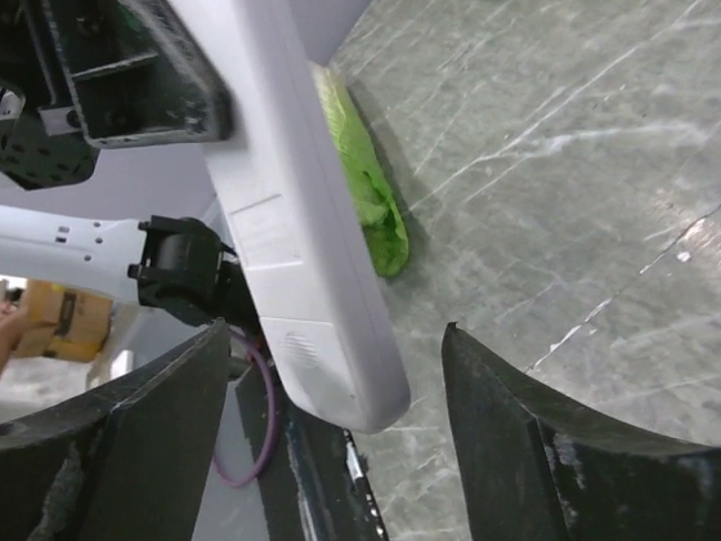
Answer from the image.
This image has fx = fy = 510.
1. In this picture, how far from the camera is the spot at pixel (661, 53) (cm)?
31.8 cm
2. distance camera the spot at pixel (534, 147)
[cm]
36.6 cm
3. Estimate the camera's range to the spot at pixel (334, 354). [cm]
13.1 cm
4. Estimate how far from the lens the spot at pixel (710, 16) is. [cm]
30.4 cm
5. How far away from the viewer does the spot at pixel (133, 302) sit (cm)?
45.6 cm
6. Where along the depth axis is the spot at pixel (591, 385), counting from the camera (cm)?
28.0 cm
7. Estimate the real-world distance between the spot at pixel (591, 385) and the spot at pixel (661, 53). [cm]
21.2 cm
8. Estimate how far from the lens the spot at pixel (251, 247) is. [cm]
14.8 cm
